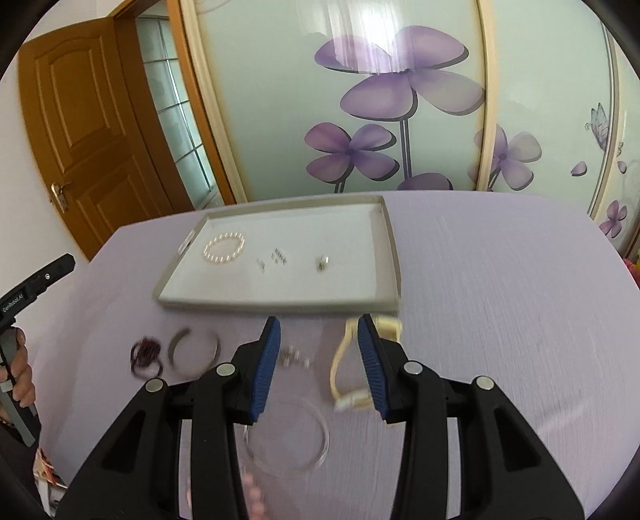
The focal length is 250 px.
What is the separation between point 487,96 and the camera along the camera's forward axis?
18.26 inches

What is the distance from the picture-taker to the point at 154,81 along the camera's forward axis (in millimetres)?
1268

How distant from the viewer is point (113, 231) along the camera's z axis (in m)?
1.08

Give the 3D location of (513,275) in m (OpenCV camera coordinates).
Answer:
(0.235, 0.019, 0.231)

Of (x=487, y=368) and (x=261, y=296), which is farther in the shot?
(x=261, y=296)

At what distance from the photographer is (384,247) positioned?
0.971ft

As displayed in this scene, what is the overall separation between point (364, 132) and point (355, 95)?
114 millimetres

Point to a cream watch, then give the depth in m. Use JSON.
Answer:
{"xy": [348, 360], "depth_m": 0.203}

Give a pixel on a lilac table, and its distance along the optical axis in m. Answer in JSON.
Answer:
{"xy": [500, 280], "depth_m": 0.231}

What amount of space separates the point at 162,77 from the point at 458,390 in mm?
2504

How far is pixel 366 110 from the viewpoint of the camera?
581 millimetres

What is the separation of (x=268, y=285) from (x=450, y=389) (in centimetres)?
23.9

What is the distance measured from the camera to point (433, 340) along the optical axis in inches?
7.93

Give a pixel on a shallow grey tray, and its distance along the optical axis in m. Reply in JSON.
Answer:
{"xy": [394, 256], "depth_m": 0.260}

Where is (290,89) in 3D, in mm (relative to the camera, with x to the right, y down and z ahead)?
(-79, -468, 555)

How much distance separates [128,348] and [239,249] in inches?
8.37

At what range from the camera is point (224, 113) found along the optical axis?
1.998 ft

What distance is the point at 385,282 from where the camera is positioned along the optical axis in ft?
0.84

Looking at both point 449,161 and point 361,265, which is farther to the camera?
point 449,161

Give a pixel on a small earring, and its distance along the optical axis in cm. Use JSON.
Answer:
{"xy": [322, 262], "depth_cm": 29.0}

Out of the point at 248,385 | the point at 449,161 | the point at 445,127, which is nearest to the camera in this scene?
the point at 248,385

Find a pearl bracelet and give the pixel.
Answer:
(224,249)
